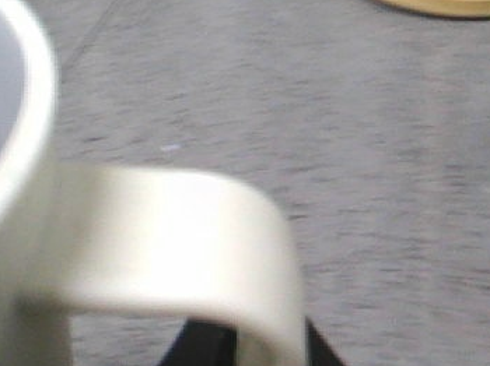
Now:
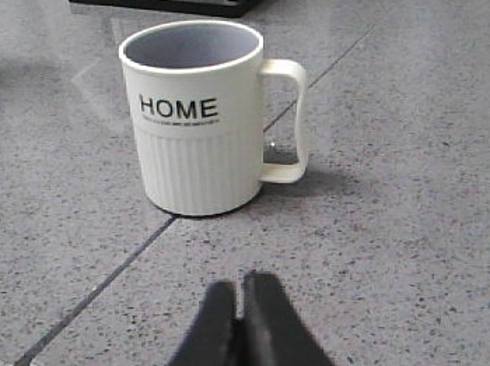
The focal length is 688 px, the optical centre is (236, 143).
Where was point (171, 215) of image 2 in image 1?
out of view
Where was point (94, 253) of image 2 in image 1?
out of view
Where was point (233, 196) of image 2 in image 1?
out of view
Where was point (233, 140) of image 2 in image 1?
out of view
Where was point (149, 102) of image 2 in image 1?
out of view
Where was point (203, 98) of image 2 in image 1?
out of view
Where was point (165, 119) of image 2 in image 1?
out of view
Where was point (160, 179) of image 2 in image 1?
out of view
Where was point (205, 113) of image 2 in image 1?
out of view
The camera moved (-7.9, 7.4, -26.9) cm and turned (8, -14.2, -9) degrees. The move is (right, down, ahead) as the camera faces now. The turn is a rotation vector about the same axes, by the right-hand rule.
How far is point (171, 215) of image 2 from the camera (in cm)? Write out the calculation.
In image 1: out of view, so can't triangulate
Depth by eye ≈ 41.1 cm
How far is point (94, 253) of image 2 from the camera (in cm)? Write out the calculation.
In image 1: out of view, so can't triangulate
Depth by eye ≈ 38.3 cm
